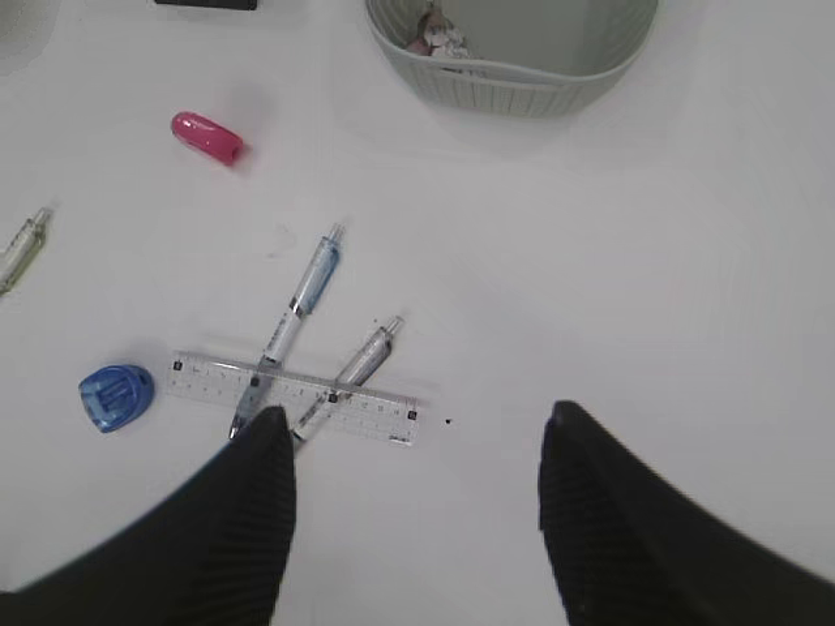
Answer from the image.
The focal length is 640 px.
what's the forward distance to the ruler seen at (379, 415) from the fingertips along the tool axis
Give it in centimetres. 22.7 cm.
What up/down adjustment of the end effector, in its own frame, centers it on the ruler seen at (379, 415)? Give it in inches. Down 6.3 in.
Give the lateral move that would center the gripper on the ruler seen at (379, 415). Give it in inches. Left 0.7 in.
